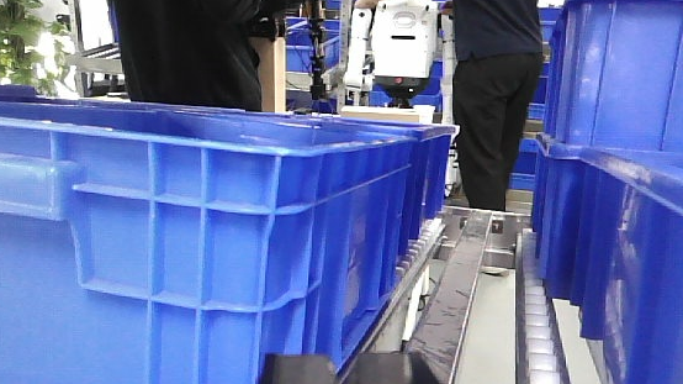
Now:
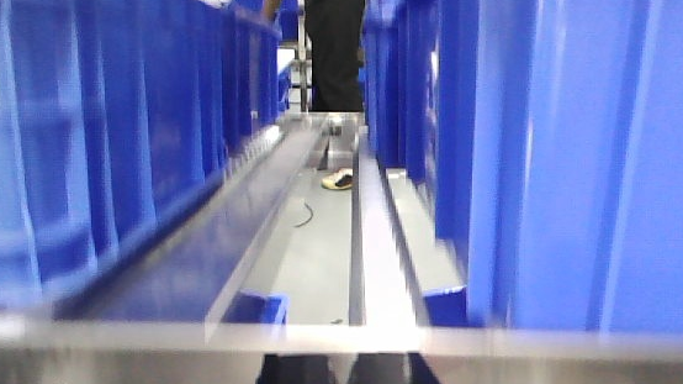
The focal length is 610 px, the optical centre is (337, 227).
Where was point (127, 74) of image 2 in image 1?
[338, 240]
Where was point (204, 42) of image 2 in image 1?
[395, 178]
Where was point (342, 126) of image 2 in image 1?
[503, 222]
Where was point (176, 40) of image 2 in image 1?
[376, 187]
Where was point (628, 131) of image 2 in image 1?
out of view
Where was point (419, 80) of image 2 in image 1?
[604, 242]
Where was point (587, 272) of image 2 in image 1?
out of view
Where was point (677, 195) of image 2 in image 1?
out of view
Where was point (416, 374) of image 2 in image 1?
on the gripper
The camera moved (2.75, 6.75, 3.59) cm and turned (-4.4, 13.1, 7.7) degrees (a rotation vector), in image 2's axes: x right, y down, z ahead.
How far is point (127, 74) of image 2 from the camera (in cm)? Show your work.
In image 1: (338, 240)
Lens distortion: small
Without the rotation = (338, 240) rotated by (4.4, -13.1, -7.7) degrees = (195, 202)
Disparity in y = 202 - 74 = 128 px
Pixels from centre = 202 - 227 = -25 px
Depth = (focal length × move down - pixels from centre × move ahead) / disparity = (610 × 6.75 - (-25) × 3.59) / 128 = (4117.5 - (-89.75)) / 128 = 4207.25 / 128 = 32.9 cm
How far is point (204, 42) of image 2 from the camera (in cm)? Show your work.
In image 1: (395, 178)
Lens distortion: small
Without the rotation = (395, 178) rotated by (4.4, -13.1, -7.7) degrees = (245, 132)
Disparity in y = 132 - 42 = 90 px
Pixels from centre = 132 - 227 = -95 px
Depth = (focal length × move down - pixels from centre × move ahead) / disparity = (610 × 6.75 - (-95) × 3.59) / 90 = (4117.5 - (-341.05)) / 90 = 4458.55 / 90 = 49.5 cm
